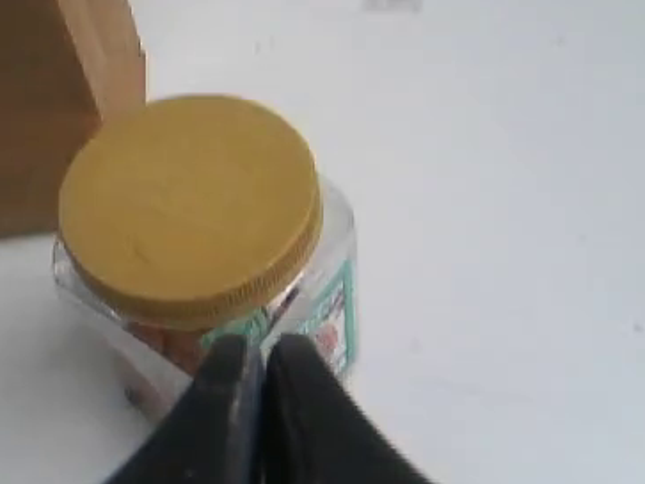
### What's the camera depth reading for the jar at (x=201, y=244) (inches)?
11.5 inches

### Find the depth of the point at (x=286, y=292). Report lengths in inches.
12.0 inches

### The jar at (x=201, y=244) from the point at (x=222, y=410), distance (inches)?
8.0 inches

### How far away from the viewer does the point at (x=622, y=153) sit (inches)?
20.0 inches

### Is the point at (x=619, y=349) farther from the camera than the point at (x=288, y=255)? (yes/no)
yes

